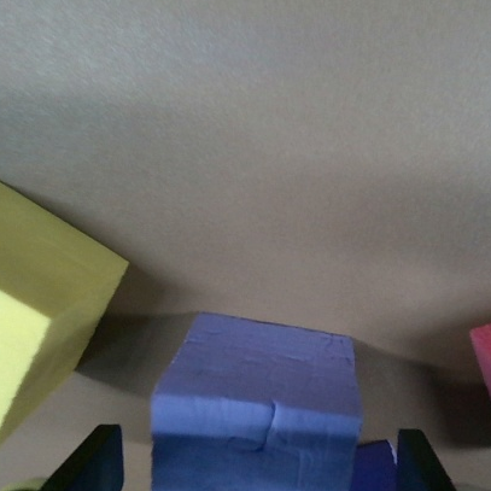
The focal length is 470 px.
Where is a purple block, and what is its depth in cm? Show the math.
Position in the image: (257, 402)
Edge pixels: (152, 427), (352, 459)
Size in the image = sqrt((352 - 152)^2 + (459 - 427)^2) = 203 px
True size: about 5.8 cm
Depth = focal length * true size / size in the image = 470 * 5.8 / 203 = 13.4 cm
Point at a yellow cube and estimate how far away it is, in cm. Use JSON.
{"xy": [9, 288], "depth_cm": 13.1}
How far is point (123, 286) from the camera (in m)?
0.190
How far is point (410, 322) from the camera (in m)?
0.186
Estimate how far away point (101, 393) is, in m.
0.205
